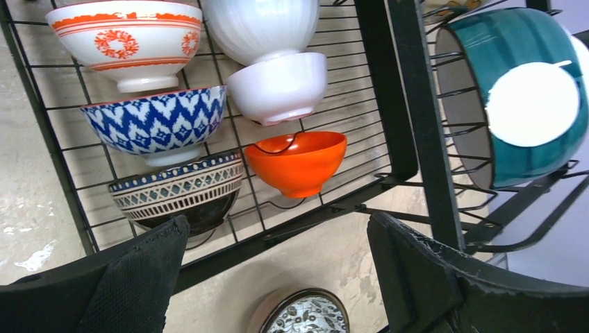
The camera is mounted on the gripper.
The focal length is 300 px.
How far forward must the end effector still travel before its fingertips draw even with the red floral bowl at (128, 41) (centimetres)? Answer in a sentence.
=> Along where the gripper points, the separation between its tips and the red floral bowl at (128, 41) is 12.6 cm.
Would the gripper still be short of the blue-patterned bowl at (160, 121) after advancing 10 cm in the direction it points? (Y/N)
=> N.
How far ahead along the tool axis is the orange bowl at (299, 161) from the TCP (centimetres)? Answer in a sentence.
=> The orange bowl at (299, 161) lies ahead of the gripper tips, along the gripper axis, by 11.4 cm.
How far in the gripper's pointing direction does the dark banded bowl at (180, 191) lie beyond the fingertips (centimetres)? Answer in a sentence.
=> Moving straight along its axis, the tool tip reaches the level of the dark banded bowl at (180, 191) after 5.3 cm.
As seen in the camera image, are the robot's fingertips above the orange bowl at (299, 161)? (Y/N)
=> N.
